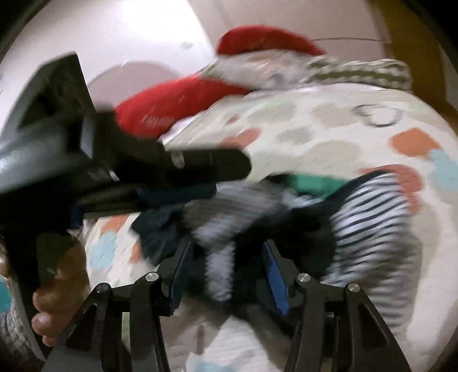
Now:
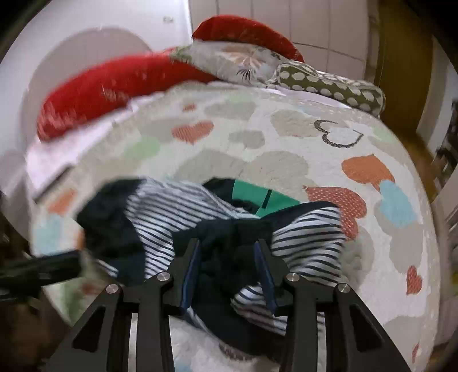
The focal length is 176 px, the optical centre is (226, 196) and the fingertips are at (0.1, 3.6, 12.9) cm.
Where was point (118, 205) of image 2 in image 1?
[174, 213]
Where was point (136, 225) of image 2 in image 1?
[193, 230]
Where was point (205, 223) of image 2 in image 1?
[262, 218]
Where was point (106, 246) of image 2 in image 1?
[162, 252]
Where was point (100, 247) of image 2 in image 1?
[157, 254]
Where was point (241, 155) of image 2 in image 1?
[292, 152]
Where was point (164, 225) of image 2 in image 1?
[223, 226]
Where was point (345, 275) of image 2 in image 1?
[413, 254]
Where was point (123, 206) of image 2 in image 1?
[179, 213]
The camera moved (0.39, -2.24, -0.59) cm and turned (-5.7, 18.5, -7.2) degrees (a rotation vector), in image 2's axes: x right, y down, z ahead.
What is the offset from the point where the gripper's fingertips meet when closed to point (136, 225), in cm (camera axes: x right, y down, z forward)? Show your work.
Same point in image 1: (193, 230)
Lens distortion: too large to triangulate
Depth ≈ 17.4 cm
Right of the camera ≈ -9.8 cm
Down from the camera ≈ 3.1 cm
Offset = (right, down, depth) - fingertips = (-9.8, 3.1, 17.4) - (0.1, 3.6, 12.9) = (-9.9, -0.5, 4.5) cm
Between the fingers? no
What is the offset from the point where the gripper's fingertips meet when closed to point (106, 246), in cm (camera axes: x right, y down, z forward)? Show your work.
Same point in image 1: (162, 252)
Lens distortion: too large to triangulate
Depth ≈ 15.6 cm
Right of the camera ≈ -13.2 cm
Down from the camera ≈ 5.4 cm
Offset = (right, down, depth) - fingertips = (-13.2, 5.4, 15.6) - (0.1, 3.6, 12.9) = (-13.3, 1.8, 2.7) cm
Between the fingers? no
